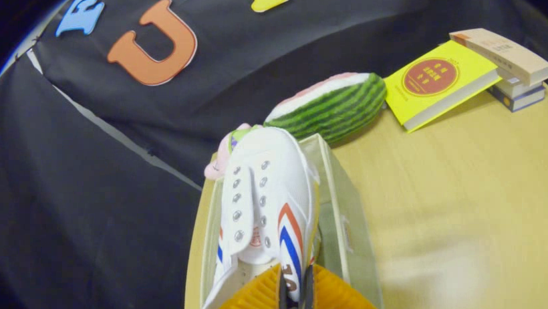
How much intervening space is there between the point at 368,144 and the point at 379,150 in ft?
0.088

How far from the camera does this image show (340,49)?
557 millimetres

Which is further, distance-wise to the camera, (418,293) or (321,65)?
(321,65)

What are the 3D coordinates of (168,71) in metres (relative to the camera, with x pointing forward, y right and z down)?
(0.624, -0.368, -0.339)

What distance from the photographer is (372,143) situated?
1.106 ft

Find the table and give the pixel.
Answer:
[480,216]

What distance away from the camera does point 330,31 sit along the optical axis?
0.517m

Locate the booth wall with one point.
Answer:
(79,156)

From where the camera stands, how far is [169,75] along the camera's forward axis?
0.635 m

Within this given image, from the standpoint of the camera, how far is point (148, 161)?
97.0 cm

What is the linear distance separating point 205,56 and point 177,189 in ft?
2.478

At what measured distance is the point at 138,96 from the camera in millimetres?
682

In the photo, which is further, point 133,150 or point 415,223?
point 133,150

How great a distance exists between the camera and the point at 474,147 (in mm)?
207

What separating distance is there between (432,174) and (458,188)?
46mm

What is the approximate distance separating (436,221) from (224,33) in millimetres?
712

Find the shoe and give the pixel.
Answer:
[266, 202]

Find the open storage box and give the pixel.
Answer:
(350, 229)

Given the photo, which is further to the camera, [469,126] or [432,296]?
[469,126]

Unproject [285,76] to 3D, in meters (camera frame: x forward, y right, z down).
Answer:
(0.646, 0.032, -0.287)

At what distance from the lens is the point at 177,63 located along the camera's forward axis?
60.8 centimetres
